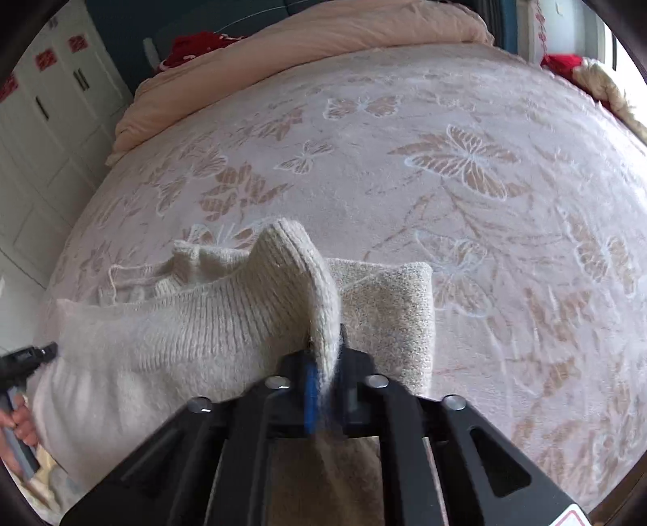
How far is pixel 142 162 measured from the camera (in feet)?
1.69

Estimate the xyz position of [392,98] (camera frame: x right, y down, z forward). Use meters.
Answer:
(0.110, -0.284, 0.329)

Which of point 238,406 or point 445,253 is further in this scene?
point 445,253

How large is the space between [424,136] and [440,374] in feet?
0.85

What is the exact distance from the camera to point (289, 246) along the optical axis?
13.7 centimetres

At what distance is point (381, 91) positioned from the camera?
0.35m

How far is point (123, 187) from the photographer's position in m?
0.47

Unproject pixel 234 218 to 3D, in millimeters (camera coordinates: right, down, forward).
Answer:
(-94, -55, 246)

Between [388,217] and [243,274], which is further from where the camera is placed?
[388,217]

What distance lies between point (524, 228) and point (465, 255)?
68mm

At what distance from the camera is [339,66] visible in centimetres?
52.0

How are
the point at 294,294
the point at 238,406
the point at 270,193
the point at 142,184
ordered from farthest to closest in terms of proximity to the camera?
the point at 142,184 → the point at 270,193 → the point at 294,294 → the point at 238,406

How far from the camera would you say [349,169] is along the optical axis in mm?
241

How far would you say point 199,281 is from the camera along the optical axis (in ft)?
0.64

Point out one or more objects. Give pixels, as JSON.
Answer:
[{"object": "rolled peach-pink duvet", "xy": [323, 36]}]

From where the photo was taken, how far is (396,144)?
24.9 centimetres

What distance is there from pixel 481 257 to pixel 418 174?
0.10 metres

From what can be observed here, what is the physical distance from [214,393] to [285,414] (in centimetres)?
9.1
